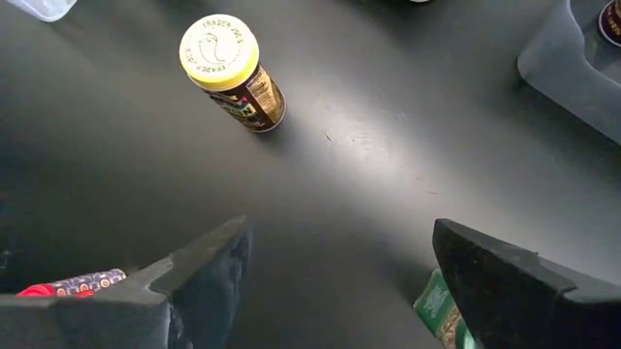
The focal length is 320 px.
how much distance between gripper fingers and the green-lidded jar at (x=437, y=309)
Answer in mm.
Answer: 149 mm
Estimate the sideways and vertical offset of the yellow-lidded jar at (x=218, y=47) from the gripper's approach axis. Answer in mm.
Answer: left 72 mm, up 62 mm
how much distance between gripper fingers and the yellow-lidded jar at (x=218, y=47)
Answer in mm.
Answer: 156 mm
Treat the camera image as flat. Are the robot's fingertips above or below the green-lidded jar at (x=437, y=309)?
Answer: above
